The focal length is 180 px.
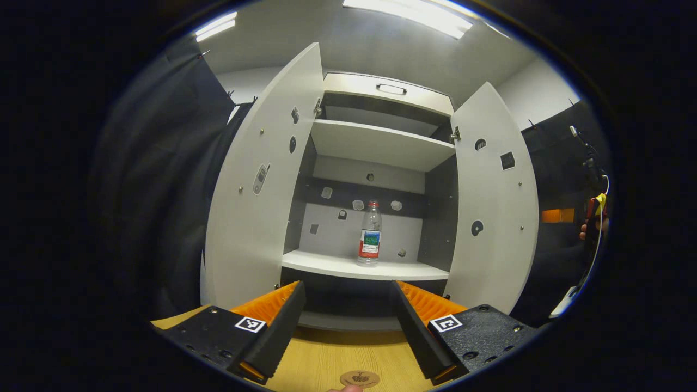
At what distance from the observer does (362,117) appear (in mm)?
621

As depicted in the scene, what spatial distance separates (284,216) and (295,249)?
29.5cm

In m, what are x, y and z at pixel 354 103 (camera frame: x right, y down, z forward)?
(0.029, -0.390, 0.540)

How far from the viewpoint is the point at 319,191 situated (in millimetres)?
673

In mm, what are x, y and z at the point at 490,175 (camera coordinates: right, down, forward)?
(343, -64, 308)

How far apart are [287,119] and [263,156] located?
10.9cm

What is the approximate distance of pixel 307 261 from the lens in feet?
1.424

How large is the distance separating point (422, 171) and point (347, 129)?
15.85 inches

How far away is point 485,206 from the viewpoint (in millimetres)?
318

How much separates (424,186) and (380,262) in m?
0.397

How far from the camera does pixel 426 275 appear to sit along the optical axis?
1.288 ft

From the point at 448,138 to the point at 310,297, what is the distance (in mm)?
815

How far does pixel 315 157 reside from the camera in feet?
2.176

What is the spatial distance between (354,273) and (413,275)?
16.4cm

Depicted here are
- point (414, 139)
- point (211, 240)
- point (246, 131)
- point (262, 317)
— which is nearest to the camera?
point (262, 317)

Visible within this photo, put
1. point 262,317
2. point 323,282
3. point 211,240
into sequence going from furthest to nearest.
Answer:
point 323,282 > point 211,240 > point 262,317

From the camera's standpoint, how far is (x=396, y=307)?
110 mm

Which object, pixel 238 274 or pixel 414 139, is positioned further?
pixel 414 139

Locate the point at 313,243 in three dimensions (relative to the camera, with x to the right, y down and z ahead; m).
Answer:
(-0.130, 0.198, 0.654)

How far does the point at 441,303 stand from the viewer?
0.084 m

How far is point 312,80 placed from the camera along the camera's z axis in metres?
0.343

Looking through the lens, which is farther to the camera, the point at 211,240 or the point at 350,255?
the point at 350,255

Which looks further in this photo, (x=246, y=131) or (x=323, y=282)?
(x=323, y=282)
